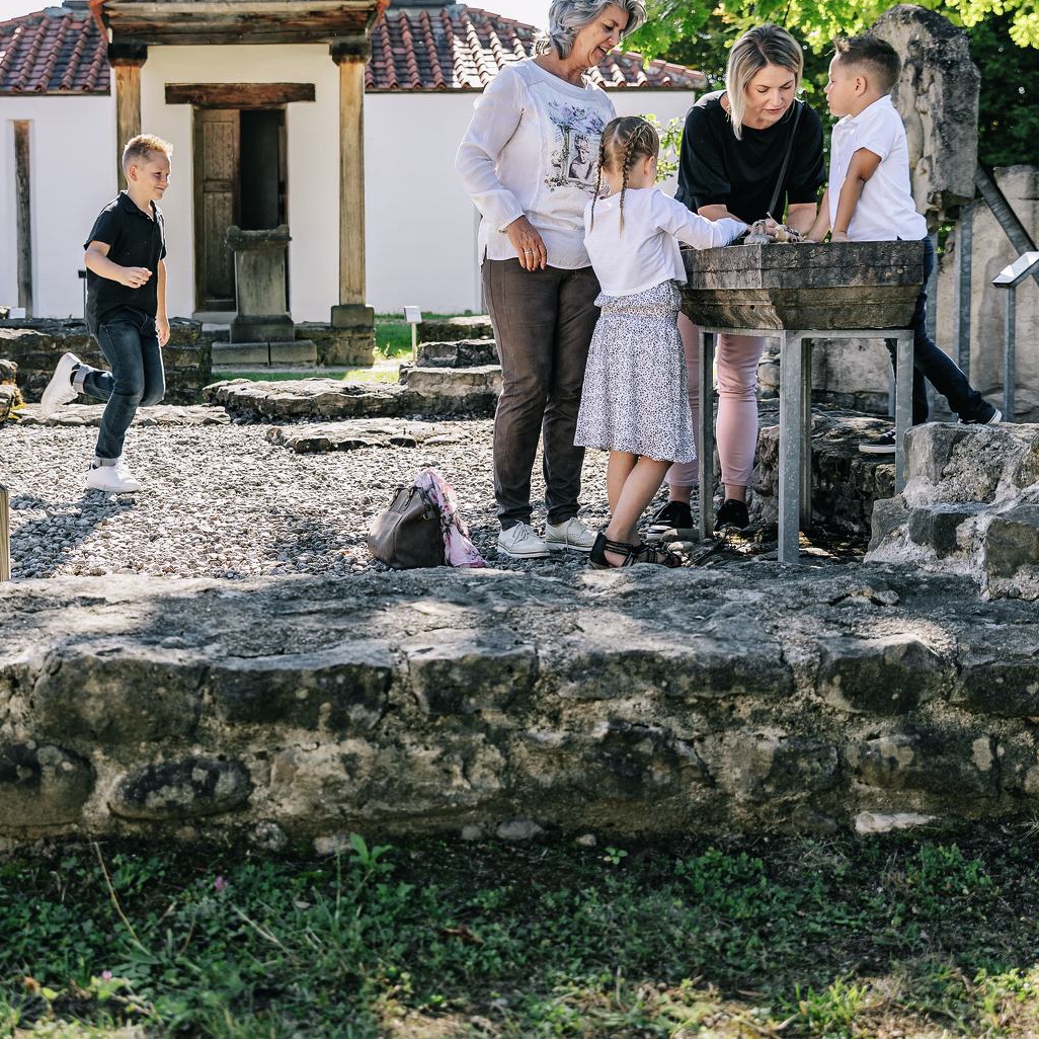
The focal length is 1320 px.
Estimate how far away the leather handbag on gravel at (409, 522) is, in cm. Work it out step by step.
Opposite edges: (404, 486), (404, 568)
True span parallel to the image plane ≈ 25.4 cm
Span in the image = 568 - 486 = 82 px
Distance = focal length · true span / span in the image = 1320 · 25.4 / 82 = 408.9 cm
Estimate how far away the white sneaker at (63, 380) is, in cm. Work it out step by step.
Opposite edges: (74, 354), (44, 415)
True span parallel to the image plane ≈ 39.6 cm
Span in the image = √((74 - 44)² + (415 - 354)²) = 68 px
Distance = focal length · true span / span in the image = 1320 · 39.6 / 68 = 768.7 cm
